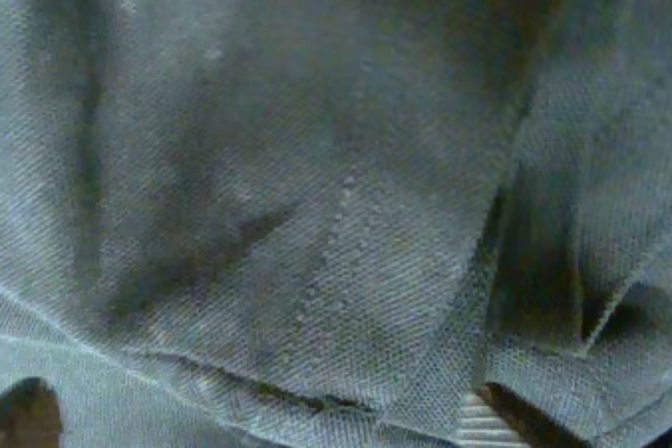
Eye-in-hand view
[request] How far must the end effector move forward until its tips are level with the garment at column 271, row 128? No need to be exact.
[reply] I'd say 2 centimeters.
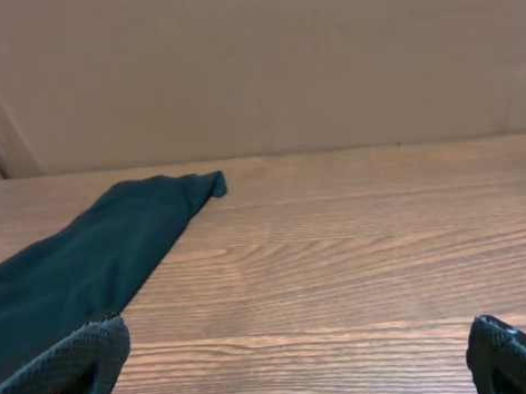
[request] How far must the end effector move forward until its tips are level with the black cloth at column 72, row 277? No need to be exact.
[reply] I'd say 21 centimeters.
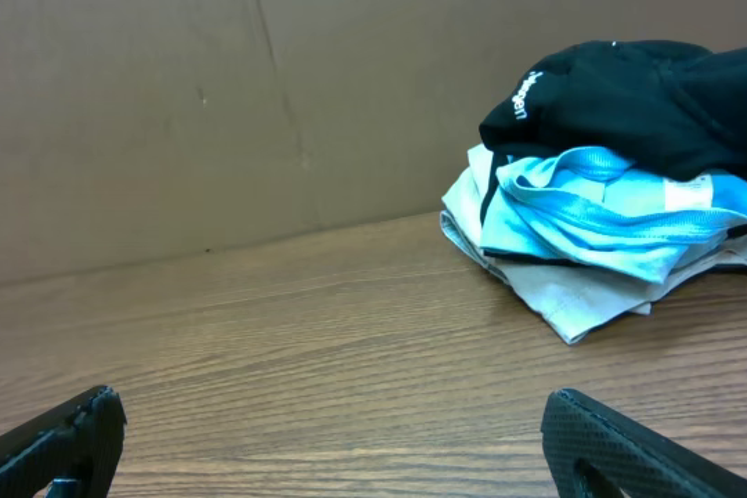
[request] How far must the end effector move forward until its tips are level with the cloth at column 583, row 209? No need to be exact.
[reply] I'd say 23 centimeters.
